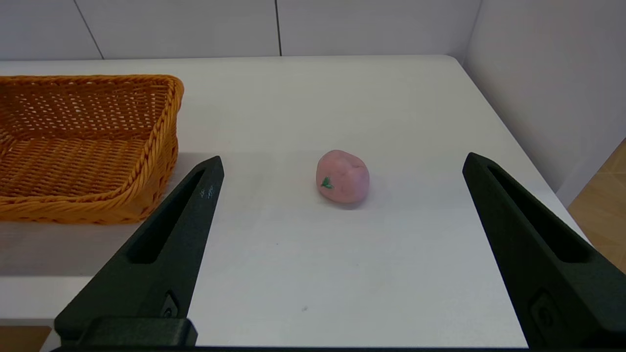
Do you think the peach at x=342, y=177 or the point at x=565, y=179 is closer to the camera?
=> the peach at x=342, y=177
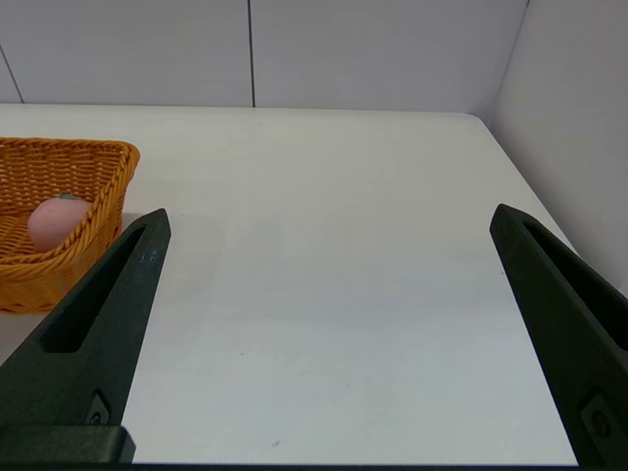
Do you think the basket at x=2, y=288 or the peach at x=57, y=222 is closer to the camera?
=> the basket
